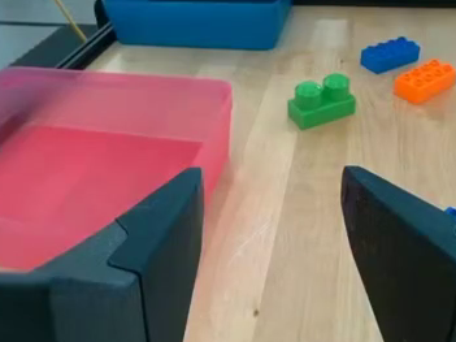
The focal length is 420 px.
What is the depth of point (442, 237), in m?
0.068
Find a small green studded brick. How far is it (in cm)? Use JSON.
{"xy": [322, 104], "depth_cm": 42.3}
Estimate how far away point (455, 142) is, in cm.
39.0
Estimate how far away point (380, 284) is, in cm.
8.5
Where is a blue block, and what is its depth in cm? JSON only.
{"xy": [391, 55], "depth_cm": 49.6}
